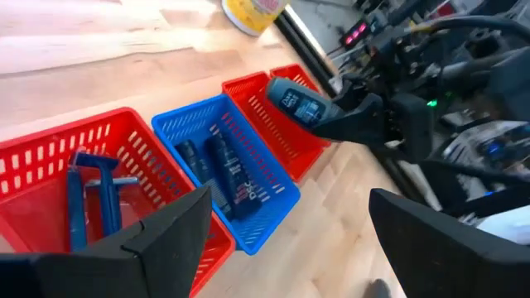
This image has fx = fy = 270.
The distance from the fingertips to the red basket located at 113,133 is 7.5in.
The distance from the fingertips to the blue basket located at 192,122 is 8.7in.
